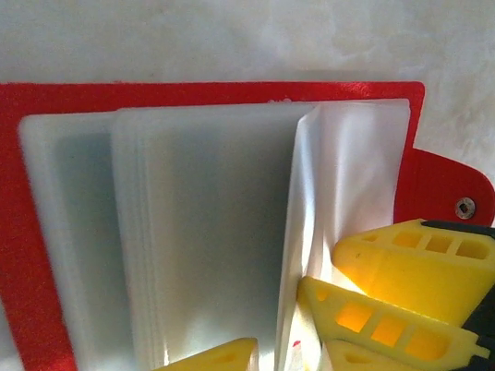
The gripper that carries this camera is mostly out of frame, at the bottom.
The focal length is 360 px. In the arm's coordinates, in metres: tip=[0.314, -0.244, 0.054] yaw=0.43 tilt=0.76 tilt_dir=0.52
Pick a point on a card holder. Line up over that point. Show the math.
Card holder: at (35, 278)
Spot straight below the gripper: (222, 304)
Error right in the image ≈ -0.045 m
Error up in the image ≈ 0.025 m
Image right, in the arm's axes = (cos(yaw), sin(yaw)) = (cos(0.43), sin(0.43)) = (0.909, 0.417)
Image up, in the arm's axes = (-sin(yaw), cos(yaw)) = (-0.417, 0.909)
Move = error right · image right + error up · image up = -0.045 · (0.909, 0.417) + 0.025 · (-0.417, 0.909) = (-0.051, 0.004) m
Target = tip + move = (0.314, -0.244) + (-0.051, 0.004) = (0.263, -0.240) m
Distance to move = √((-0.051)² + 0.004²) = 0.051 m
Lined up before moving (within 0.02 m)? 0.051 ≥ 0.02, so no
